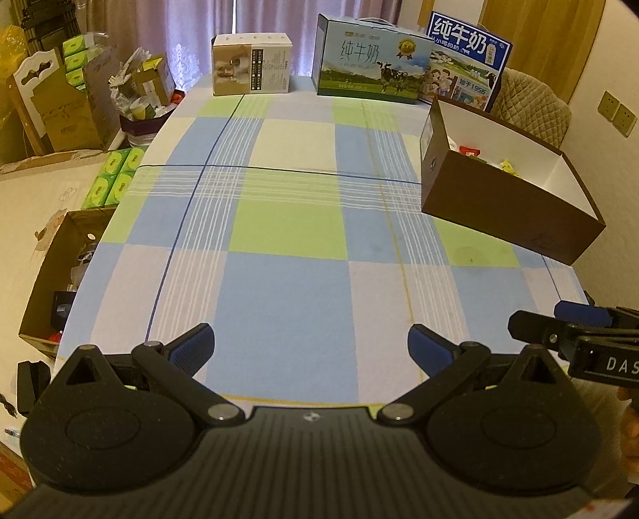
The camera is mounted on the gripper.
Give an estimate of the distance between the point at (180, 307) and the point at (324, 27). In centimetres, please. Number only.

64.0

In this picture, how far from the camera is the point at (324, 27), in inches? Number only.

20.9

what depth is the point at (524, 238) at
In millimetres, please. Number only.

409

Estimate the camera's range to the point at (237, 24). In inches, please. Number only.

46.5

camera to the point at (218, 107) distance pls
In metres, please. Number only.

0.580

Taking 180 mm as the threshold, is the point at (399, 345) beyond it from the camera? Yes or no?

Yes

